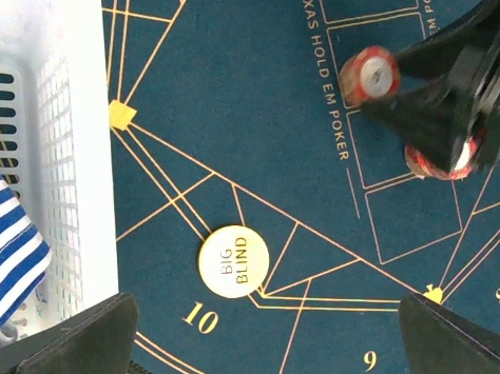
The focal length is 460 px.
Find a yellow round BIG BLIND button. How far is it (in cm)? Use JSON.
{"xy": [232, 259], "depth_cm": 31.5}
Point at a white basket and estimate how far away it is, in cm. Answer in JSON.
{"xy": [2, 38], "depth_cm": 24.1}
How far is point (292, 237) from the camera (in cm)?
33.7
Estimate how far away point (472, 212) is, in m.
0.401
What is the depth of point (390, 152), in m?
0.363
